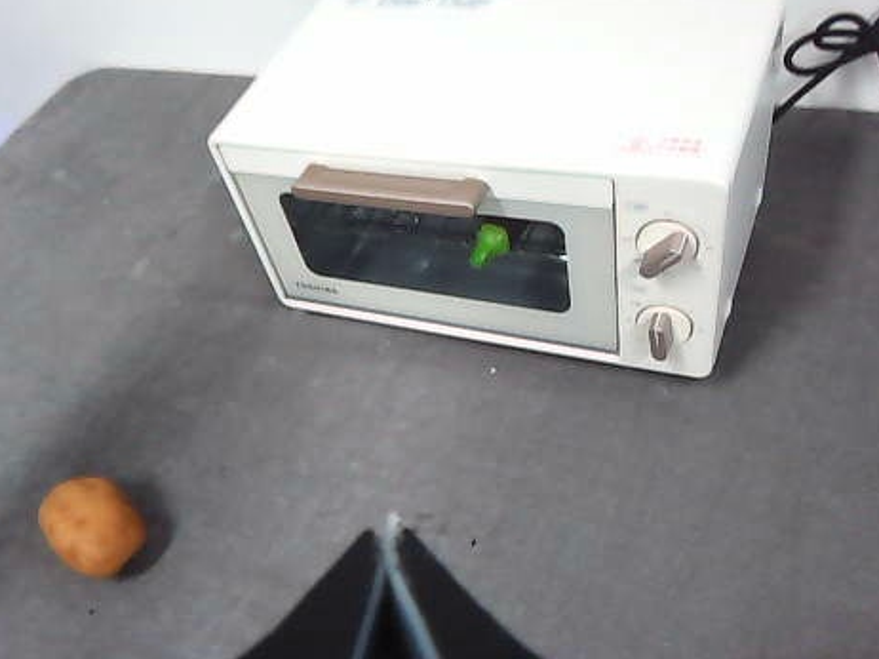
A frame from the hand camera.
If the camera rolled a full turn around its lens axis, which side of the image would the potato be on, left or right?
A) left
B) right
A
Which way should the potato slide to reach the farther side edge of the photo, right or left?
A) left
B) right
B
